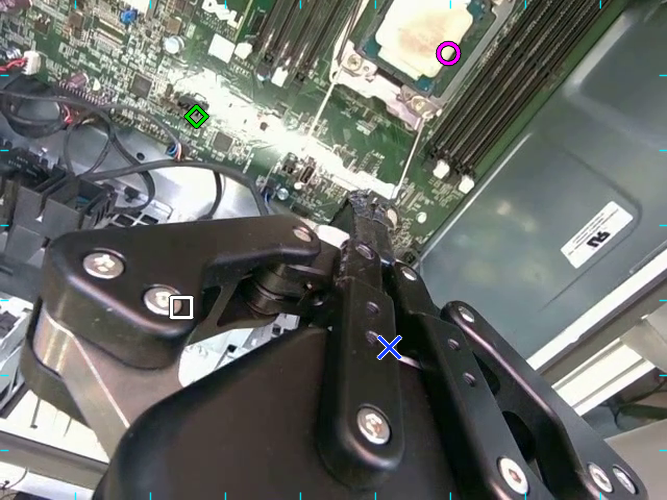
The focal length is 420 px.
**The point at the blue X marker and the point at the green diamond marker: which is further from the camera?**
The point at the green diamond marker.

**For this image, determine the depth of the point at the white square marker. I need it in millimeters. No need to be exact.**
About 70 millimetres.

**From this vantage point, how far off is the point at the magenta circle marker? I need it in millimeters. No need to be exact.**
About 234 millimetres.

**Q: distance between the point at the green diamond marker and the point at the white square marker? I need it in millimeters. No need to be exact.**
About 224 millimetres.

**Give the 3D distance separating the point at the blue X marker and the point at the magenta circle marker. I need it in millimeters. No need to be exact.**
About 207 millimetres.

